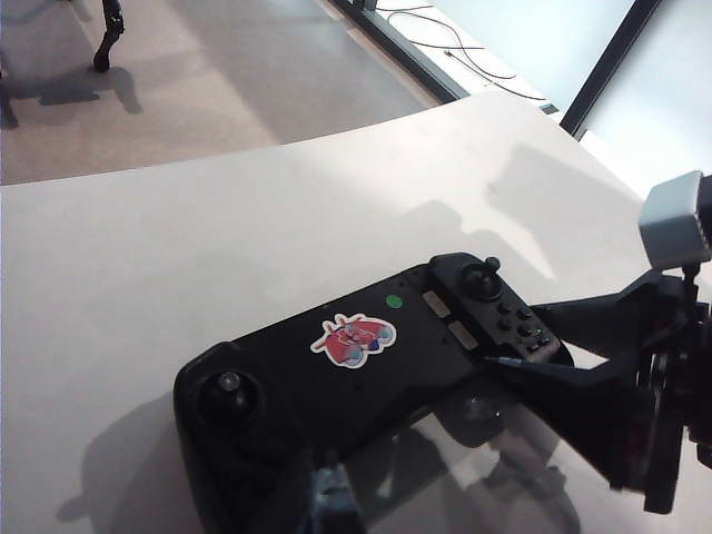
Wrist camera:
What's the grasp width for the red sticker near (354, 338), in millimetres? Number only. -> 38
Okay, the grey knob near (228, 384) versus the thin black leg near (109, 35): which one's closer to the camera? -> grey knob
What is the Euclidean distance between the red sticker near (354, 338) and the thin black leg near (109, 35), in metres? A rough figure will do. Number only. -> 1.49
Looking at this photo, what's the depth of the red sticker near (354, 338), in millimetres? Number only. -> 293
